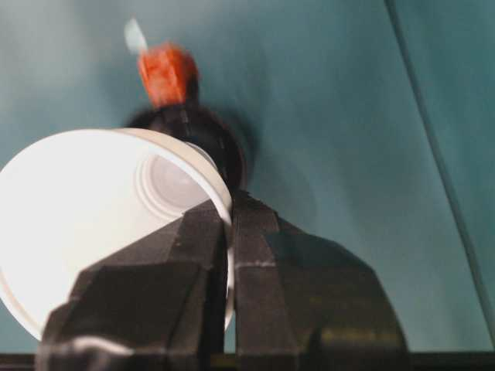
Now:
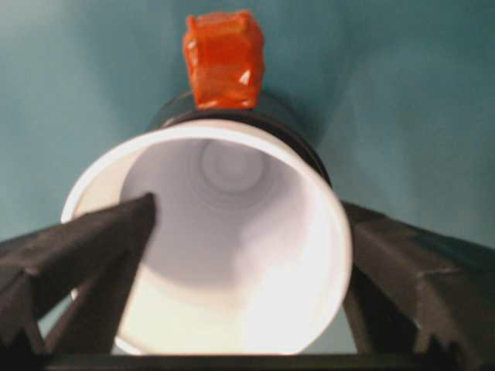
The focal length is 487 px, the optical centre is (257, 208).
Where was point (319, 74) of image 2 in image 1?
[257, 106]
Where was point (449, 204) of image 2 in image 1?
[362, 192]
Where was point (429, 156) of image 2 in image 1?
[341, 157]
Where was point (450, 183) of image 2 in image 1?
[359, 176]
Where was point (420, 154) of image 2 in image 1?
[334, 156]
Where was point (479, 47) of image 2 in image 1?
[361, 80]
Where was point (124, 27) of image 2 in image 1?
[128, 85]
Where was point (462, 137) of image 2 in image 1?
[362, 142]
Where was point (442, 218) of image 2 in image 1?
[358, 203]
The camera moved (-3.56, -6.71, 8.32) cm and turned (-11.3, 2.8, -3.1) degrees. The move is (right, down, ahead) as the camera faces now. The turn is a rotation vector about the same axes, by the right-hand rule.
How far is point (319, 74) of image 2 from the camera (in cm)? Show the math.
Same point in image 1: (257, 106)
Lens distortion: small
Corrected for the turn = (257, 106) rotated by (11.3, -2.8, 3.1) degrees = (241, -1)
Shift in x = 241 - 319 = -78 px
Pixels from centre = 241 - 257 = -16 px
Depth = (focal length * move right - pixels from centre * move ahead) / shift = (487 * (-3.56) - (-16) * 8.32) / (-78) = (-1733.72 - (-133.12)) / (-78) = -1600.6 / (-78) = 20.5 cm
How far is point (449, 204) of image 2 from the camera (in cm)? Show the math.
Same point in image 1: (362, 192)
Lens distortion: small
Corrected for the turn = (362, 192) rotated by (11.3, -2.8, 3.1) degrees = (343, 100)
Shift in x = 343 - 449 = -106 px
Pixels from centre = 343 - 257 = 86 px
Depth = (focal length * move right - pixels from centre * move ahead) / shift = (487 * (-3.56) - 86 * 8.32) / (-106) = (-1733.72 - 715.52) / (-106) = -2449.24 / (-106) = 23.1 cm
